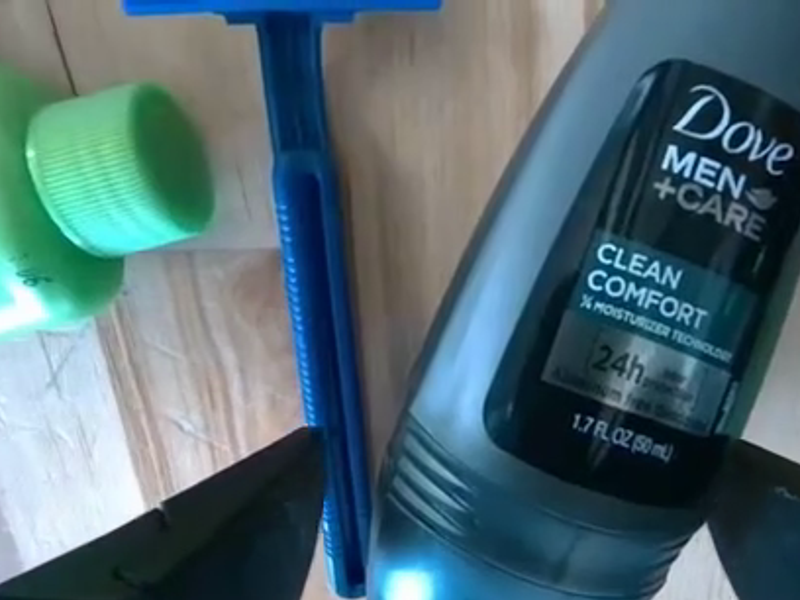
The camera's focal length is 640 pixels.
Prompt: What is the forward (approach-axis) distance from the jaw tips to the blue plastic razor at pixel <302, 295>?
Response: Estimated 1.2 centimetres.

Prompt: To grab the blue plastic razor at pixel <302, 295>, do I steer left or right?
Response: Confirmed: left.

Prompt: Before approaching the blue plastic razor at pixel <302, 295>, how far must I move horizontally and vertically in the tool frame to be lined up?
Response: Go 3.6 centimetres to the left and 2.8 centimetres up.

